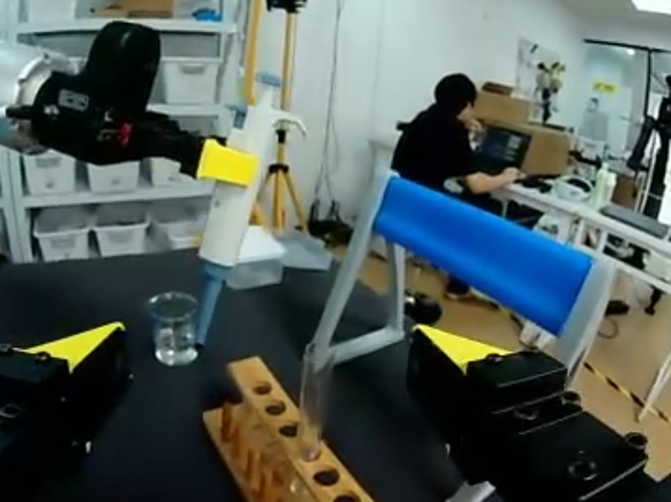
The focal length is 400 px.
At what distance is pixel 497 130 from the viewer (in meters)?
2.14

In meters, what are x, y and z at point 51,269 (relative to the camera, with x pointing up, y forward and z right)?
(-0.056, 0.623, -0.538)

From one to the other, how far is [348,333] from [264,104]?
1.421 ft

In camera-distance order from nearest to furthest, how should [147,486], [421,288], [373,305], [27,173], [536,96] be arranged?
[147,486]
[373,305]
[27,173]
[421,288]
[536,96]

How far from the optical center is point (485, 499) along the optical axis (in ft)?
1.14

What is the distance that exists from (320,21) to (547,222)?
258.9cm

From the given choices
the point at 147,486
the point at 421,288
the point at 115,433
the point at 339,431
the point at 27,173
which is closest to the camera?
the point at 147,486

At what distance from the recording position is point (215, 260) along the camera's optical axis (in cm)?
28.6

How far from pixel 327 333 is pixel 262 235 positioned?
30.6 cm

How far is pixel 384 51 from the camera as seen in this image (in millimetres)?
2757

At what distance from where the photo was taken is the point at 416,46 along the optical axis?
2.90 m

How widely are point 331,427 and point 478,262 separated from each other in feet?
0.82

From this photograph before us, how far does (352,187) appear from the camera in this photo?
306.0 centimetres

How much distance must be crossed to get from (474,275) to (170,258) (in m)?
0.61

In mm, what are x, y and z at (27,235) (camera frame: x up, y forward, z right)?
(19, 1528, -1502)

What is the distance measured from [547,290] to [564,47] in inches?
219.62

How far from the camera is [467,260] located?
366 mm

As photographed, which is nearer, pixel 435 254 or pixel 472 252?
pixel 472 252

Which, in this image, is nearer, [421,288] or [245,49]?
[245,49]

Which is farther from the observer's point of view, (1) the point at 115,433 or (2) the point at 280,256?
(2) the point at 280,256

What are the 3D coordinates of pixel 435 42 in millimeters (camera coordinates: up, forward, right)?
(1731, 2993, 916)

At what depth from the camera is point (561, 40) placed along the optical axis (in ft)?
13.43

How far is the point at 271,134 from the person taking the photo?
0.27 meters
